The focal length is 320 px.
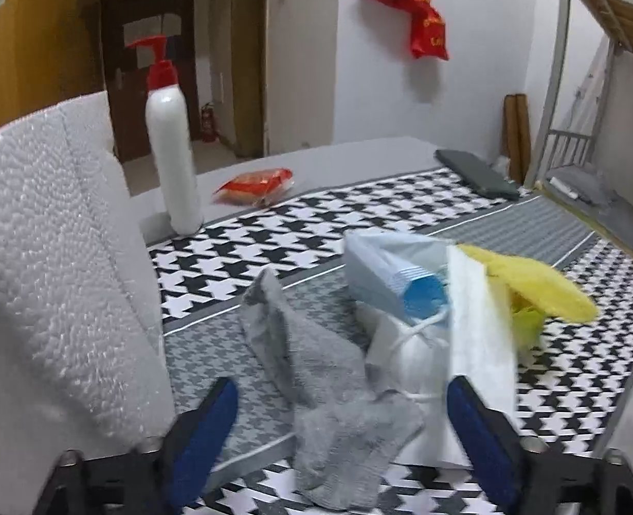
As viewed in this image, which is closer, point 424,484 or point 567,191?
point 424,484

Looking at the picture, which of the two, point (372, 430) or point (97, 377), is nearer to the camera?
point (97, 377)

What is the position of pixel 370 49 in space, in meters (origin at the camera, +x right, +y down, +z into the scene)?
(0.214, -0.927, 1.165)

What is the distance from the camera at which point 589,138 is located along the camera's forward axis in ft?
4.415

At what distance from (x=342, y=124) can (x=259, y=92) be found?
1.523 metres

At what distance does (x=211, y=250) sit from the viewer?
11.03 inches

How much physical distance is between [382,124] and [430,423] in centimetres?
149.8

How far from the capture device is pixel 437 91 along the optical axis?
1.450 m

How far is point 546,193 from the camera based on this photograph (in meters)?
1.148

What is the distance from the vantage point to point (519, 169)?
1925 mm

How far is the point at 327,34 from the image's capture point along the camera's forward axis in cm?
112.7

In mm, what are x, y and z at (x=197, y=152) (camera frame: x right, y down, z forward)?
(-1261, -1128, 3055)

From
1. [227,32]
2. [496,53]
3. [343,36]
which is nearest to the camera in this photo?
[343,36]

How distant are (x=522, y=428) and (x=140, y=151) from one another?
3.961 m

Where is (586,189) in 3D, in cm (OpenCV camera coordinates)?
(127.3, -37.9, 108.5)

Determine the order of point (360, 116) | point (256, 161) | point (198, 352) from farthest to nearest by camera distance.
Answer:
point (360, 116) > point (256, 161) > point (198, 352)

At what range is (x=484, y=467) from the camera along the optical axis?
2.56 inches

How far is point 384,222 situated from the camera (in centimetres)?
31.4

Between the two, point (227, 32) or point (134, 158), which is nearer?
point (227, 32)

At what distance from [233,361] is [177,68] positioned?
3785mm

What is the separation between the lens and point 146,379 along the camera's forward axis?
0.387ft

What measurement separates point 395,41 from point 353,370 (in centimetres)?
152.1

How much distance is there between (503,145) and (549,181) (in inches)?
37.58
